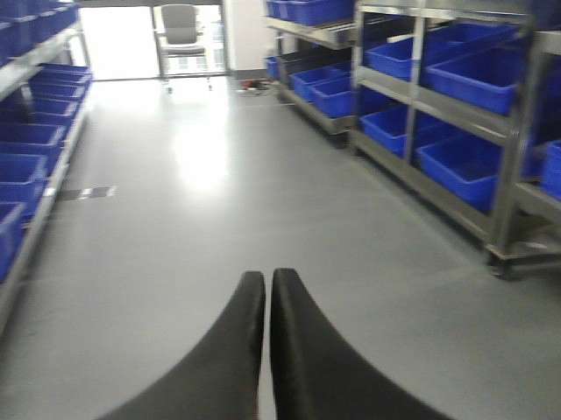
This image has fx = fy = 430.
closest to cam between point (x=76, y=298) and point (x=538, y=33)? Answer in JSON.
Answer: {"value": "point (x=538, y=33)"}
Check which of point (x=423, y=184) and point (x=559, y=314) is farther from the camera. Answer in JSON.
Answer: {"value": "point (x=423, y=184)"}
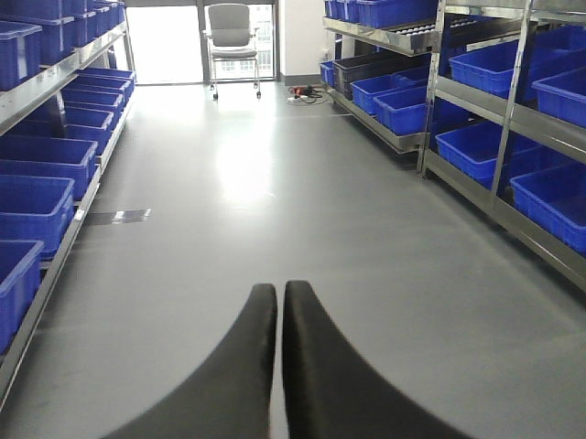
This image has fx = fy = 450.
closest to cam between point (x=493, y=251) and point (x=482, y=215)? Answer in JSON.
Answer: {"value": "point (x=493, y=251)"}
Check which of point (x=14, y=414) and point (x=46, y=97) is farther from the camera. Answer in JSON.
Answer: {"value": "point (x=46, y=97)"}
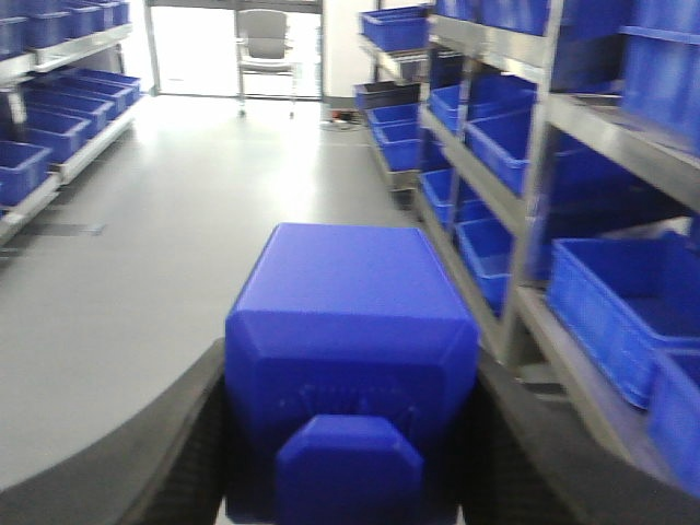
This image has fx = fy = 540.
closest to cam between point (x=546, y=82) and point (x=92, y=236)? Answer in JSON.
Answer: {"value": "point (x=546, y=82)"}
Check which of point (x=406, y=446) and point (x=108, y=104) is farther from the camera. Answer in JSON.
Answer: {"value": "point (x=108, y=104)"}
